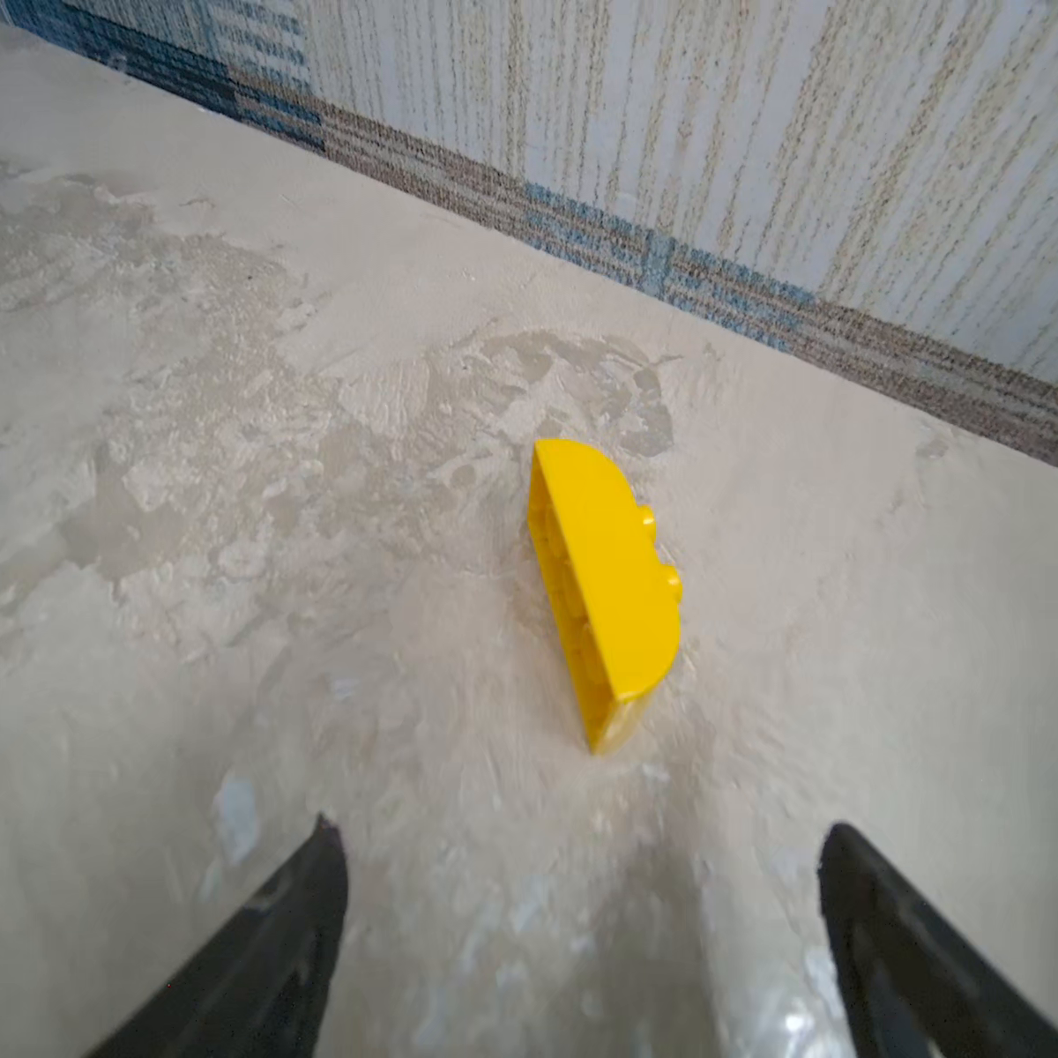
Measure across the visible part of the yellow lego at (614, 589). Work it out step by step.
Physical span ≈ 6.2 cm
Edge pixels: (572, 439), (646, 703)
Span in pixels = sqrt((646 - 572)^2 + (703 - 439)^2) = 274 px
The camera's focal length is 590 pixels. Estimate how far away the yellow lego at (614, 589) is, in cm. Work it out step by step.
Depth = focal length * physical span / span in pixels = 590 * 6.2 / 274 = 13.4 cm
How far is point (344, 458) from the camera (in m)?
0.175
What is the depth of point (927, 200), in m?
0.233
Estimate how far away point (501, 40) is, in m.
0.268
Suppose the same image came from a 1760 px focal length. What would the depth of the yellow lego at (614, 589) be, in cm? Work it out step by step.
Depth = focal length * physical span / span in pixels = 1760 * 6.2 / 274 = 39.8 cm
